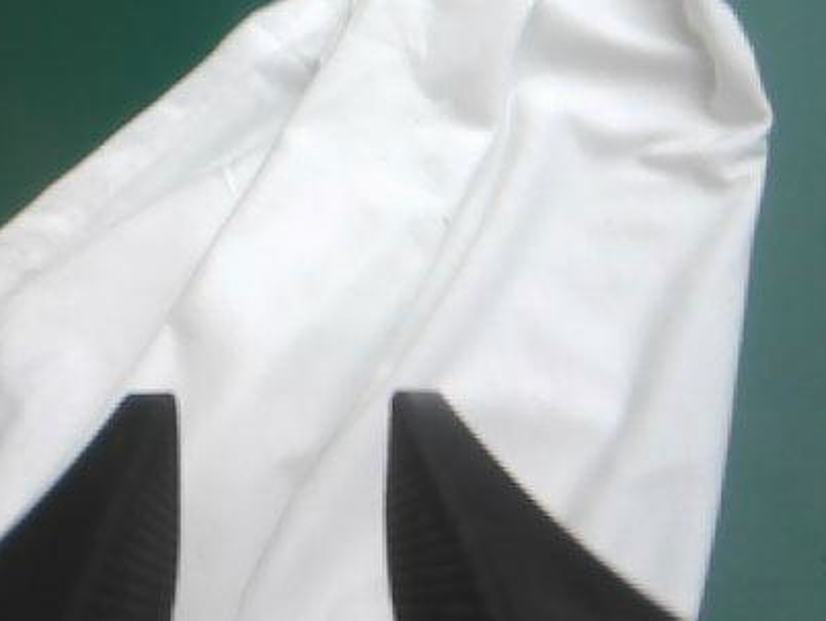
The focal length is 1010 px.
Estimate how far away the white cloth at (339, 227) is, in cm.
36.1
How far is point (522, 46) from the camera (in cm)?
37.6
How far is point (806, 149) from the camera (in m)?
0.35
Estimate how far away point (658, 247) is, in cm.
33.8
